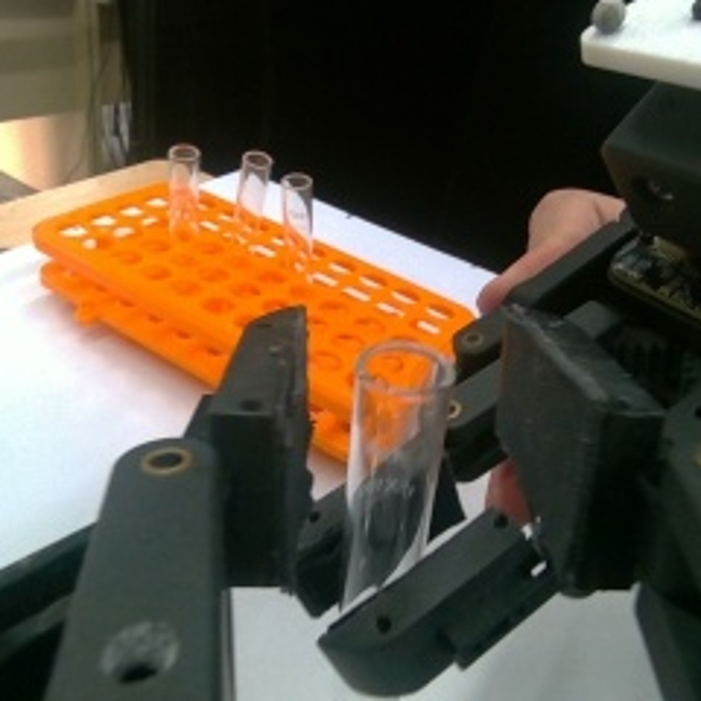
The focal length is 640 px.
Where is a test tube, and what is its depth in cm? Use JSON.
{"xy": [389, 506], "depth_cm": 11.1}
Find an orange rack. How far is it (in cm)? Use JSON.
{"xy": [176, 284], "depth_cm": 34.3}
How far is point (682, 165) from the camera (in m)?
0.108
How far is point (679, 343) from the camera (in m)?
0.133
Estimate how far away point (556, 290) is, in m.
0.145
